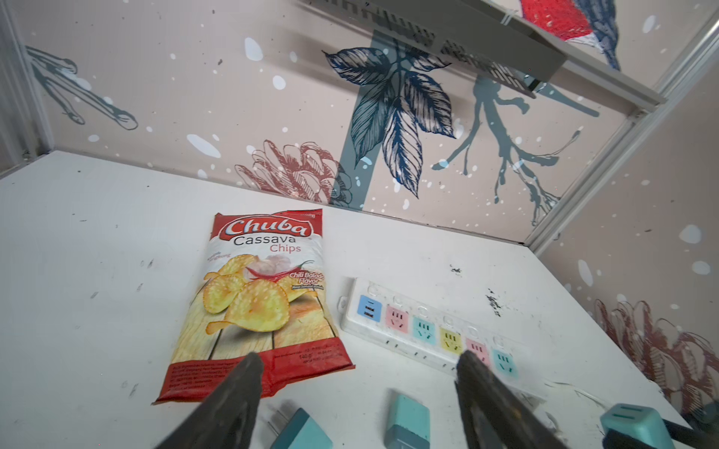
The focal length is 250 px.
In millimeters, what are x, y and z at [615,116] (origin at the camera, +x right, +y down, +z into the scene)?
(617, -230, 603)

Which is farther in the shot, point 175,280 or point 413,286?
point 413,286

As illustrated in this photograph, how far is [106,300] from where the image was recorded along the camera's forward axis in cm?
28.8

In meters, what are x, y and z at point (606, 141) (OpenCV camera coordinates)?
(0.628, -0.183, 0.637)

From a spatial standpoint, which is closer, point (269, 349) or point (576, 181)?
point (269, 349)

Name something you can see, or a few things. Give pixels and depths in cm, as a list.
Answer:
- loose plug [406,423]: 26.7 cm

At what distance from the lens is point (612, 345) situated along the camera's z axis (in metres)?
0.53

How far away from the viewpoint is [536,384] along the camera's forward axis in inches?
13.96

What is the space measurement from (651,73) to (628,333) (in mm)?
541

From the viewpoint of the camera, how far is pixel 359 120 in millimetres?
542

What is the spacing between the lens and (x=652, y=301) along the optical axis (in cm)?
53.3

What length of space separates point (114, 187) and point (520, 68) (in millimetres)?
667

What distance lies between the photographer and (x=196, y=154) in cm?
52.3

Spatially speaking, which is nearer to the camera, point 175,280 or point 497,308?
point 175,280

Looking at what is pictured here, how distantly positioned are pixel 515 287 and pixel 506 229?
0.795 ft

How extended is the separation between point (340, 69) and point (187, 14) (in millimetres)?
258

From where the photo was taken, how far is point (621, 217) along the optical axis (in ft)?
1.99

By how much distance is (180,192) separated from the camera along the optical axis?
0.46 meters
